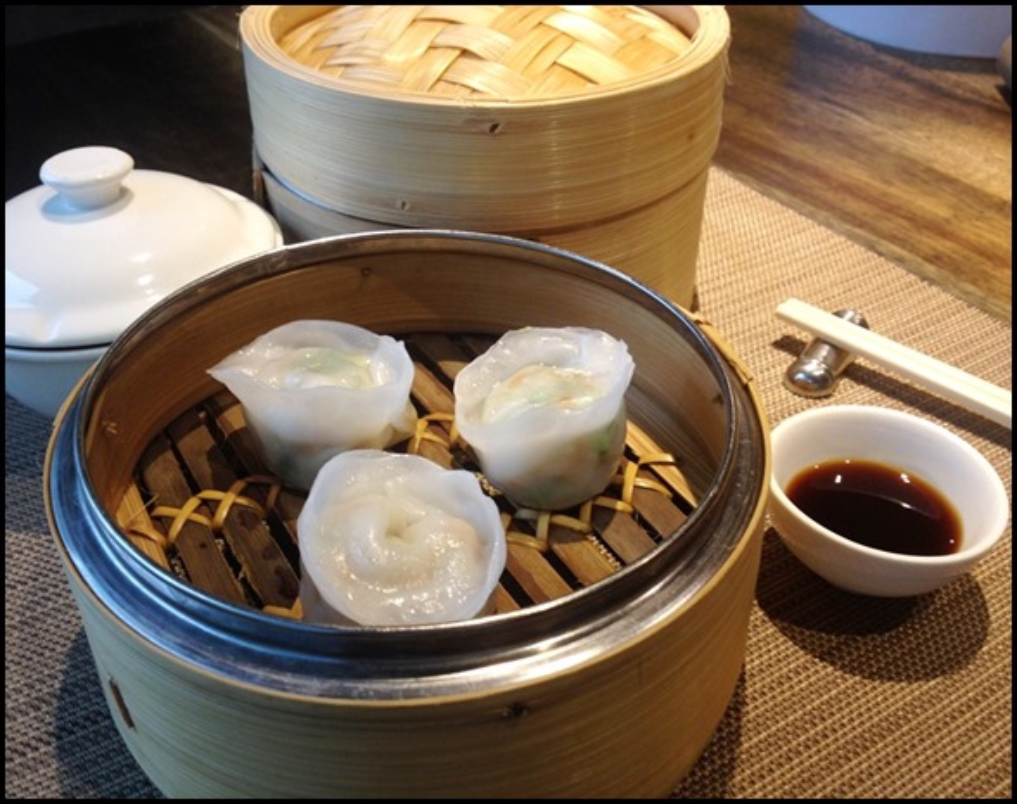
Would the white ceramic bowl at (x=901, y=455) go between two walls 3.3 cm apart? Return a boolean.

false

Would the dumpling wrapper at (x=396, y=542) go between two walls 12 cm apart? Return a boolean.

true

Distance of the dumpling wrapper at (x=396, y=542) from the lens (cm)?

37.1

